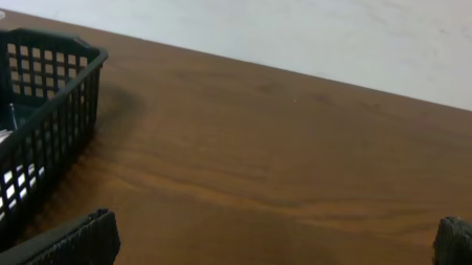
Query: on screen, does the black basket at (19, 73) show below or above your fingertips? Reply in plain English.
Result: In the photo, the black basket at (19, 73) is above the fingertips.
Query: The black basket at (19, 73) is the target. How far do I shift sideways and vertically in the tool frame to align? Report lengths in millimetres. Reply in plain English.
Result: To center the black basket at (19, 73) on the tool axis, the gripper moves 274 mm to the left and 38 mm down.
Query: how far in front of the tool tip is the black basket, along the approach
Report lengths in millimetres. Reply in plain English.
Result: Along the tool axis, the black basket sits beyond the tool tip by 272 mm.
